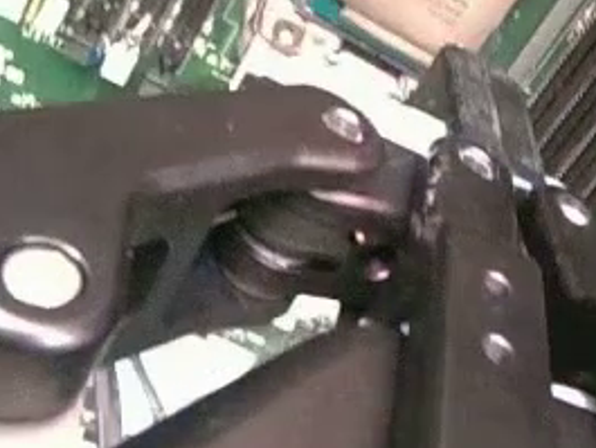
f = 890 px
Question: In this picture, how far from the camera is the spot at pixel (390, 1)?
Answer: 22.6 centimeters

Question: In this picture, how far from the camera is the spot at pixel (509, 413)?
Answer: 7.4 centimeters

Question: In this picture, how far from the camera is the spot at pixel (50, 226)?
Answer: 7.6 centimeters

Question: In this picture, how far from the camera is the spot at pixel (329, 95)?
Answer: 11.5 centimeters

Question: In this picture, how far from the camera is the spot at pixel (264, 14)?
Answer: 23.6 centimeters

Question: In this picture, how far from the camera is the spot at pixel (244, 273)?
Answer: 11.0 centimeters

